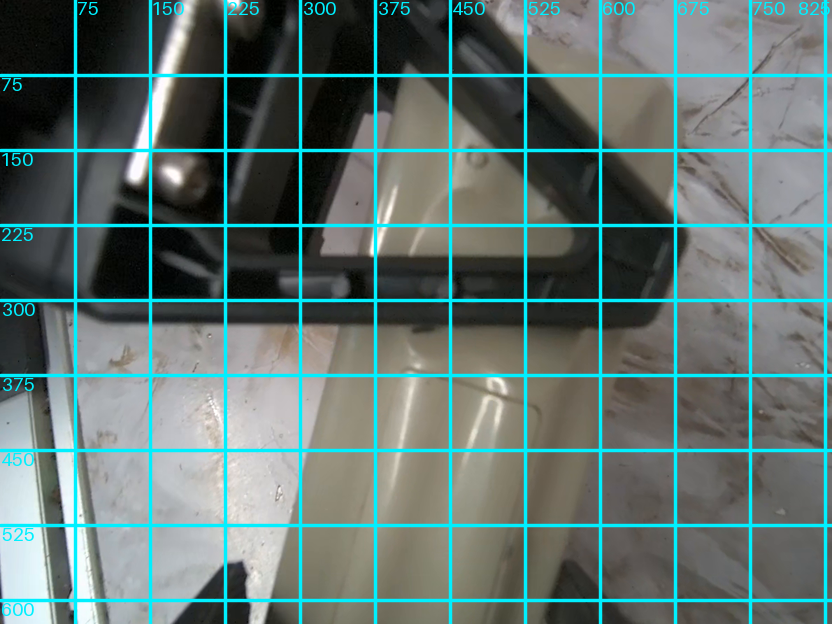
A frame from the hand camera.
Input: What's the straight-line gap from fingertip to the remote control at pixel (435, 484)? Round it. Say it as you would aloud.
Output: three centimetres
